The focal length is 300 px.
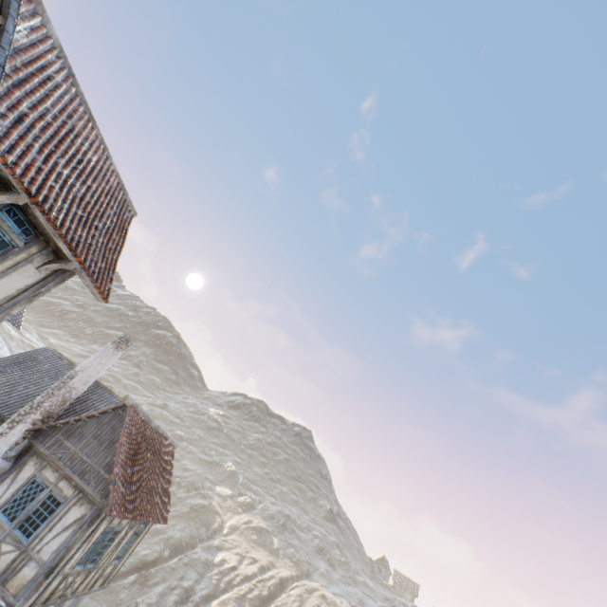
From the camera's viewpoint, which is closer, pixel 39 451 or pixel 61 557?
pixel 61 557

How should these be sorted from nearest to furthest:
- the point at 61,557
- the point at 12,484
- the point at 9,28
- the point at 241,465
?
the point at 9,28
the point at 61,557
the point at 12,484
the point at 241,465

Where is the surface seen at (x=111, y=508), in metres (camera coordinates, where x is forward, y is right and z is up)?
(10.16, -6.43, -6.88)

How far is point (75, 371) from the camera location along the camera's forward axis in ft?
42.1

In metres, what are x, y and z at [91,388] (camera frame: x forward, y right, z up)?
(15.27, -10.66, -4.27)

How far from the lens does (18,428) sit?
11266 millimetres

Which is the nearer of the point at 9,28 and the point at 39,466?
the point at 9,28

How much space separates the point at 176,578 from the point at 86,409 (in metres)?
29.6

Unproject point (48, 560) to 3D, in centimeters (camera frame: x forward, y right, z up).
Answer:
(962, -807, -813)

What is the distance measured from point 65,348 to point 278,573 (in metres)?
68.1

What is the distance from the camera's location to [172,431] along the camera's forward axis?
216ft

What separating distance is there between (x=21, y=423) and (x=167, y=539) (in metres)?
34.3

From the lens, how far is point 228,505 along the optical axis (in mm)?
52844

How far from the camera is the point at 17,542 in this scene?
9812 millimetres

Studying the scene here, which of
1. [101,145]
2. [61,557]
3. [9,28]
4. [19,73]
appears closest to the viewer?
[9,28]

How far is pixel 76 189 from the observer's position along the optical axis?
23.2 feet

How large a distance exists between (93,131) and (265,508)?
6762 cm

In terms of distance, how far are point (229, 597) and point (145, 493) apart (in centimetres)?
3057

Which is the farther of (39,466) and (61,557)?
(39,466)

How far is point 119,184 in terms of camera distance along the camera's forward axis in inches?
361

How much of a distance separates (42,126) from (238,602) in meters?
44.7

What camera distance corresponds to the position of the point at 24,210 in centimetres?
580

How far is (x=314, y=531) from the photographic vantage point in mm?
66312
